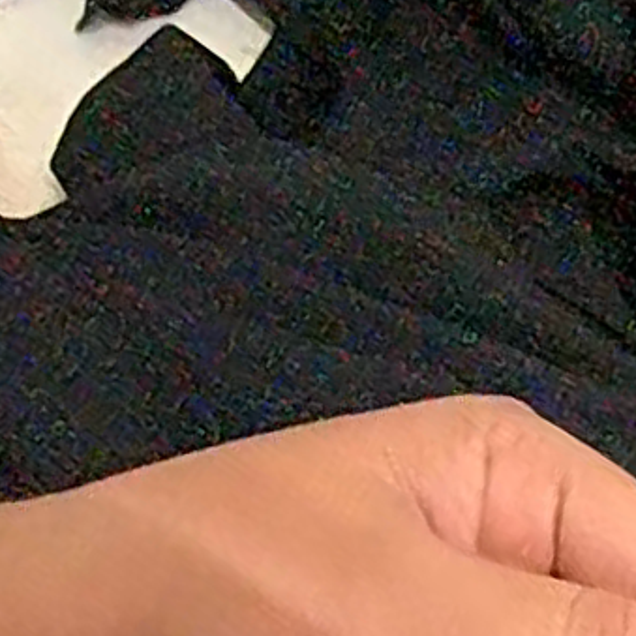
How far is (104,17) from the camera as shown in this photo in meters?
0.520

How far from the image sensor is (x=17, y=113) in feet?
1.599

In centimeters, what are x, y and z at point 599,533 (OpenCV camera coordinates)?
(4.4, 3.4, 18.2)

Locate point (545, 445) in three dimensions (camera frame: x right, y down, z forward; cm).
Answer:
(3.8, 2.1, 19.1)

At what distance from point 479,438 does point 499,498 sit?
1.1 cm

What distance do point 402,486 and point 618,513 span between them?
34 mm

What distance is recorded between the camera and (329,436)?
0.642ft

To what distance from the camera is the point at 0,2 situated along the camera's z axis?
1.698ft

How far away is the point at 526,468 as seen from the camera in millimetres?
189

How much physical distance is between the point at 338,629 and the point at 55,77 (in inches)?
15.04

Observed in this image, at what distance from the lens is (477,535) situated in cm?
18.6

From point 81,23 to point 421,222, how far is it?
188 millimetres

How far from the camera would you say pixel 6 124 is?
19.00 inches

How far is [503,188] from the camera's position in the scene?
1.511 ft

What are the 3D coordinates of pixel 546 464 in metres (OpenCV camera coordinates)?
(0.038, 0.024, 0.189)

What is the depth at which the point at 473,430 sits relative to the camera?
0.636 ft
